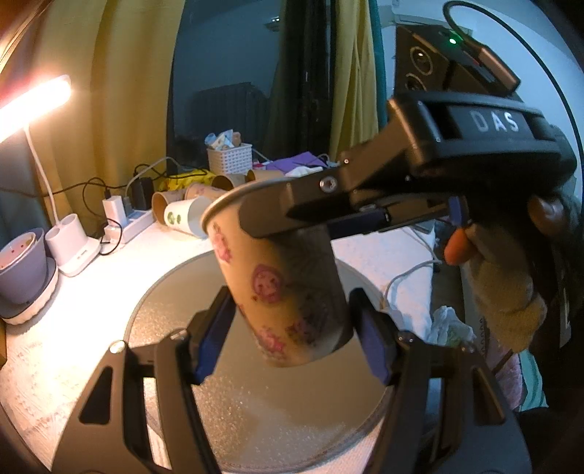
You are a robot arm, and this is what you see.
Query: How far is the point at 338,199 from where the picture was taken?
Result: 6.9 cm.
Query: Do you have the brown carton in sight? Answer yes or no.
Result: No.
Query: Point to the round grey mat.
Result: 256,412
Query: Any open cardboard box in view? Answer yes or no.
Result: No.
